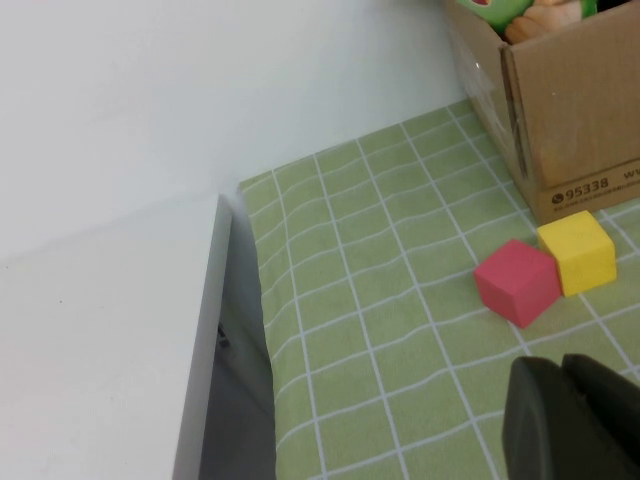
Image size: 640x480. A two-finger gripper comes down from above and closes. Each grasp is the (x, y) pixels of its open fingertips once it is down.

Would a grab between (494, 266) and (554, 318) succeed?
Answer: Yes

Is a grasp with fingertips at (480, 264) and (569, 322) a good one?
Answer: Yes

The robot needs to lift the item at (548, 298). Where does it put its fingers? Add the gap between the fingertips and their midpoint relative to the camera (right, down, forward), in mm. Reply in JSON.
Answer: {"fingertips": [[511, 326], [621, 264]], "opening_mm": 90, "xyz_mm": [174, 33, 425]}

